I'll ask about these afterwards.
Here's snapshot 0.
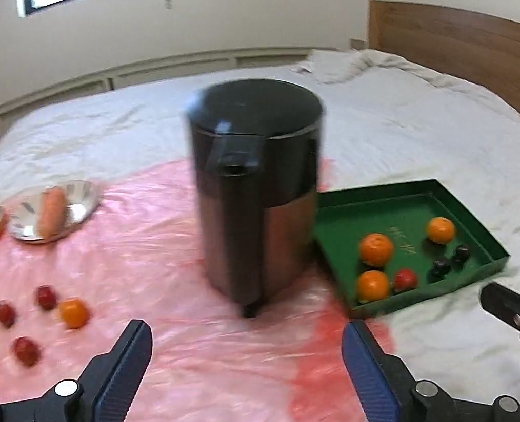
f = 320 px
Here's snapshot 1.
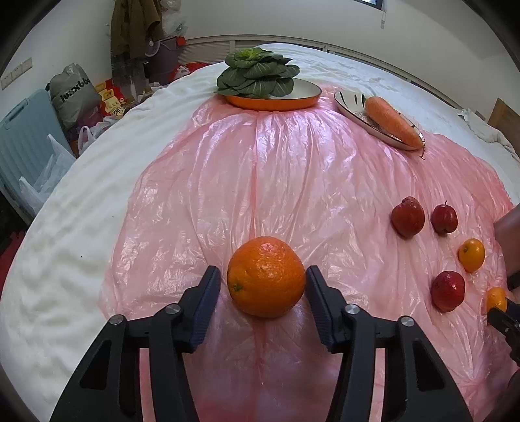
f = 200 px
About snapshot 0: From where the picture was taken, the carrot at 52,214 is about 459mm away.
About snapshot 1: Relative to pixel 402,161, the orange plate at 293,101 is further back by 39mm.
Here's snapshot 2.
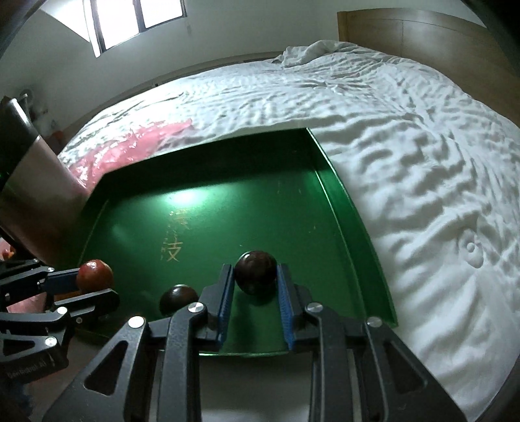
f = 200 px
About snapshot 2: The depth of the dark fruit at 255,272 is 116mm.
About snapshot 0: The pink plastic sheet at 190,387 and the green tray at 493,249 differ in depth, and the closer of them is the pink plastic sheet.
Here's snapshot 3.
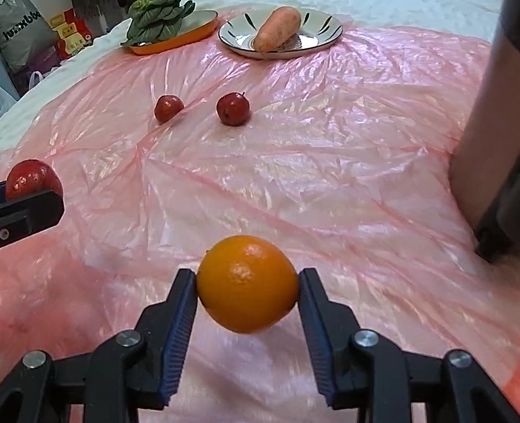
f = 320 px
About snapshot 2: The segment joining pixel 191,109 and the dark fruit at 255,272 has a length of 466mm.
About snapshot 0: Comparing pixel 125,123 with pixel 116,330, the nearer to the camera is pixel 116,330.
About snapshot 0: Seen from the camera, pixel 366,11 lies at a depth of 1913mm.
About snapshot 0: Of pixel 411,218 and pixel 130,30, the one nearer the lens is pixel 411,218.
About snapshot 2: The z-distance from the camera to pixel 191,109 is 432mm.
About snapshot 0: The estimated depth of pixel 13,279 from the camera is 360mm.
